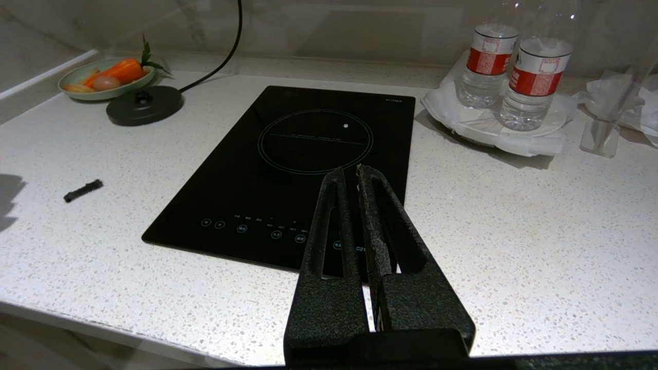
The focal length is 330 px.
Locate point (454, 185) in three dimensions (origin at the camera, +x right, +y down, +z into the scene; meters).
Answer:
(0.176, -0.006, 0.473)

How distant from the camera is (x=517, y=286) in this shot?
0.356 meters

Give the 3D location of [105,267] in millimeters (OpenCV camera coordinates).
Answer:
(-268, 93, 392)

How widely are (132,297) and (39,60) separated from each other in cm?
66.5

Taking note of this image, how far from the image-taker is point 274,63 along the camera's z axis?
29.24 inches

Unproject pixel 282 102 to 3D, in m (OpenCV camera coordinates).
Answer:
(-0.097, -0.172, 0.656)

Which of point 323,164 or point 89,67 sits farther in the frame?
point 89,67

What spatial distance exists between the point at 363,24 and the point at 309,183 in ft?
1.242

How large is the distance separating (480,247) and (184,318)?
1.116 ft

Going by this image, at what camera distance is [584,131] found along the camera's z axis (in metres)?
0.562

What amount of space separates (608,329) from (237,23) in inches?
30.87

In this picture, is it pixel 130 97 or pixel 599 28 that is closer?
pixel 599 28

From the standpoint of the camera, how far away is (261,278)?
37.2 cm

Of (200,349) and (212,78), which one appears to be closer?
(200,349)

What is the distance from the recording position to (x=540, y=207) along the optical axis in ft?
1.444

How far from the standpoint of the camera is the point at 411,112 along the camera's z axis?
2.002 ft

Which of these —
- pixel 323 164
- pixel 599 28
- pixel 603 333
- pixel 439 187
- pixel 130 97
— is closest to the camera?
pixel 603 333

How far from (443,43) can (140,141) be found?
59.4 centimetres

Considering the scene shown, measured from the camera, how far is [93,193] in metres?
0.488

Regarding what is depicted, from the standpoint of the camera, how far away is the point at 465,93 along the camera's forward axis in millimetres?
560

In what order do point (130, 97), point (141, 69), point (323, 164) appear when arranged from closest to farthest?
point (323, 164)
point (130, 97)
point (141, 69)

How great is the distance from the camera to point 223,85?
731 mm
